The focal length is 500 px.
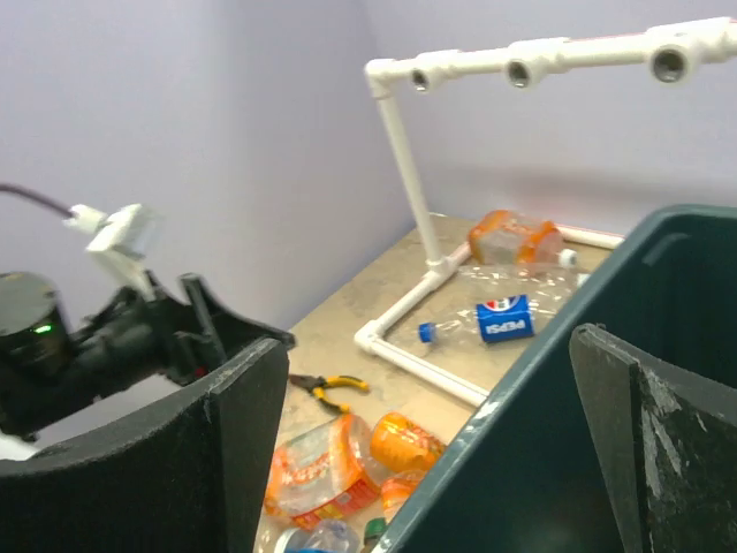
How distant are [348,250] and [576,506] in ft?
2.522

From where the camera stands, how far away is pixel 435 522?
0.646 feet

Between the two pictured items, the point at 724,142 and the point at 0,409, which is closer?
the point at 0,409

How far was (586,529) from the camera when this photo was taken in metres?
0.265

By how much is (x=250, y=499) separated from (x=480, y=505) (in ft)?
0.412

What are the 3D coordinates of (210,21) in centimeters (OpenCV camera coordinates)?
(-23.2, -37.8, 76.7)

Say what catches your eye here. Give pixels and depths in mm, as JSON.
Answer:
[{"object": "dark green bin", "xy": [521, 381], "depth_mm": 226}]

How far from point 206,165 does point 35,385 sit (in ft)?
1.706

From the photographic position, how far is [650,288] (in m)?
0.279

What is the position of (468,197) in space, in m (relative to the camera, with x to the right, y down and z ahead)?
(0.186, -0.146, 0.918)

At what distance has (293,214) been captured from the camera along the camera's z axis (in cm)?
90.7

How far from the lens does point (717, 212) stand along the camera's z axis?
25.7cm

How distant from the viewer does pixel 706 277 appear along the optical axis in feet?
0.877

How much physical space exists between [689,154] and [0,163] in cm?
86.1

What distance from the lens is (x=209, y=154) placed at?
31.70 inches

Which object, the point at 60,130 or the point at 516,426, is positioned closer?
the point at 516,426

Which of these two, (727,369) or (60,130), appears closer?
(727,369)

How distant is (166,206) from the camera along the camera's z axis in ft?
2.574
